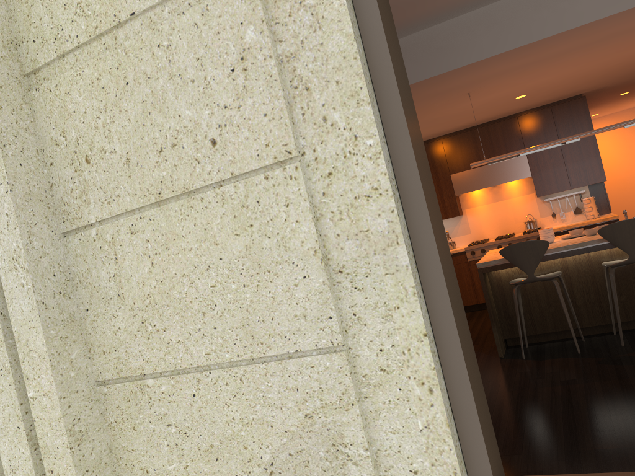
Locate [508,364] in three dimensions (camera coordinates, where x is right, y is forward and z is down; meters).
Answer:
(1.70, 4.89, 1.13)

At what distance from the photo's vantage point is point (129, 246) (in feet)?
5.91

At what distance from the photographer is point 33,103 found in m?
1.94

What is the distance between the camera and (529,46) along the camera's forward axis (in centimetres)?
443

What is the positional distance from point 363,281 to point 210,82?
731 mm

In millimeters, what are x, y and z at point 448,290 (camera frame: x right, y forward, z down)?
(345, 1453, 138)

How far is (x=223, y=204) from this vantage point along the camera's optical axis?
163cm

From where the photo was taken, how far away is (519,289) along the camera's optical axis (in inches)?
207

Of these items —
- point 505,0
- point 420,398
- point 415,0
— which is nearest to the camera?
point 420,398

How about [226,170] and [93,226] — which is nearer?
[226,170]

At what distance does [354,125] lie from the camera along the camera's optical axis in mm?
1461

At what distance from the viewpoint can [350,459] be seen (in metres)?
1.52

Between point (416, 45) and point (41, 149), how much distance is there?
356 centimetres

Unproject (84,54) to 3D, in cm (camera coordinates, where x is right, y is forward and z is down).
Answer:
(-77, 183, -61)

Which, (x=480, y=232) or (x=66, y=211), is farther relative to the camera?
(x=480, y=232)

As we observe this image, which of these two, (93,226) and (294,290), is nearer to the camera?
(294,290)

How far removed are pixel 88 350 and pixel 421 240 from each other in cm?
124

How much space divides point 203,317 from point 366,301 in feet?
1.75

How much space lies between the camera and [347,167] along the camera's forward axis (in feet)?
4.85

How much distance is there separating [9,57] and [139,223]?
2.54 feet

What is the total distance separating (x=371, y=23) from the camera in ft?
4.83

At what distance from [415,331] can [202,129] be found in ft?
2.78

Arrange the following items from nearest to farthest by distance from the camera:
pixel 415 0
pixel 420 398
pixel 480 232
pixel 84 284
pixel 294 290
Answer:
pixel 420 398 → pixel 294 290 → pixel 84 284 → pixel 415 0 → pixel 480 232
